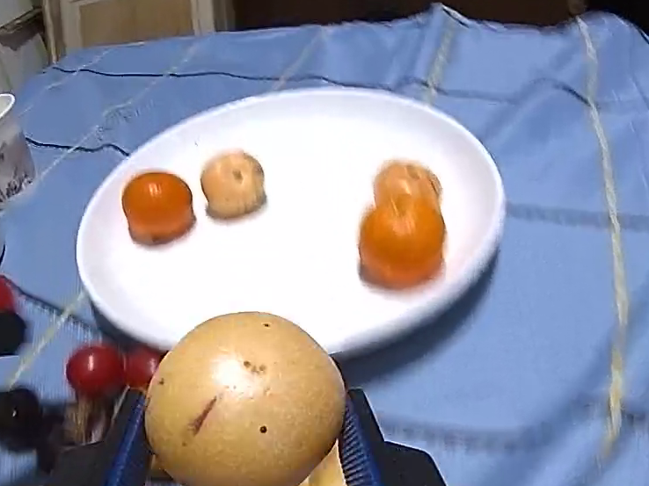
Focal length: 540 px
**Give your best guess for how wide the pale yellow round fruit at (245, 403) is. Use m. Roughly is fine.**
0.04

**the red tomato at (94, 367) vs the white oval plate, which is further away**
white oval plate

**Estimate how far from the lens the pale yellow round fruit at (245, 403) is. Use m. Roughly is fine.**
0.11

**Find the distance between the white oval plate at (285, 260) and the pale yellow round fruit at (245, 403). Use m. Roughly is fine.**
0.21

